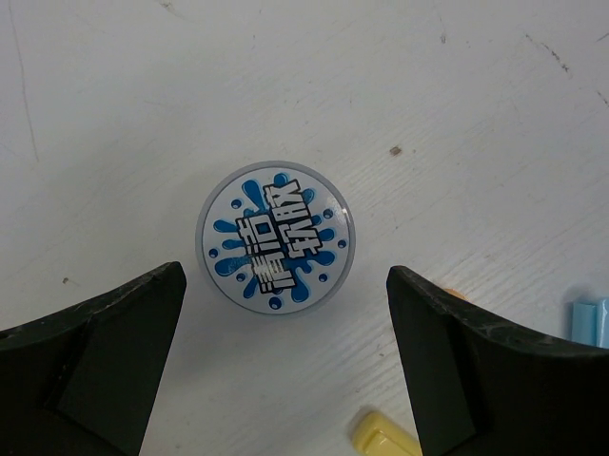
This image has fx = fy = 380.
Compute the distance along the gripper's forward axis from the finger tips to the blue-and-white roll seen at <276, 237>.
0.01 m
